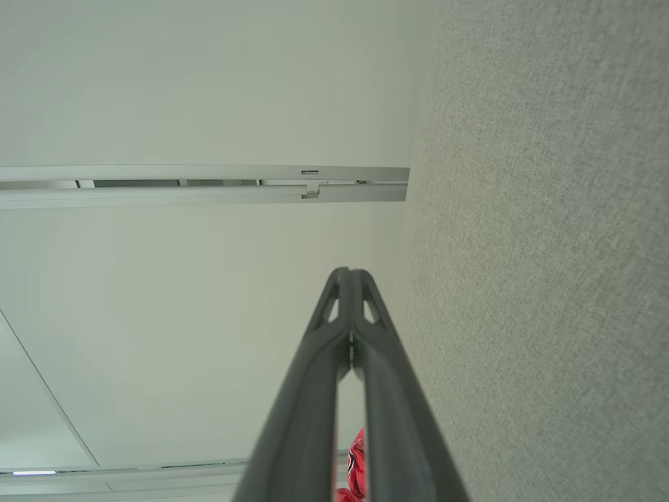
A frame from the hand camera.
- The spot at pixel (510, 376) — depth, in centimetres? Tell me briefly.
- The camera is separated from the spot at pixel (510, 376) by 19.9 cm.
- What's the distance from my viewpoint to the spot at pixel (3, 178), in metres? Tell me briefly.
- The distance from the camera to the spot at pixel (3, 178) is 0.652 m.
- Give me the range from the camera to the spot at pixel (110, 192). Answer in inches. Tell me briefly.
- The range from the camera to the spot at pixel (110, 192) is 27.3 in.
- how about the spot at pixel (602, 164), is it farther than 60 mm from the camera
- yes
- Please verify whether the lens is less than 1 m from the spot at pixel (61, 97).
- yes
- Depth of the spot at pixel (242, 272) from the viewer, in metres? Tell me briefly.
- The camera sees the spot at pixel (242, 272) at a depth of 0.824 m.
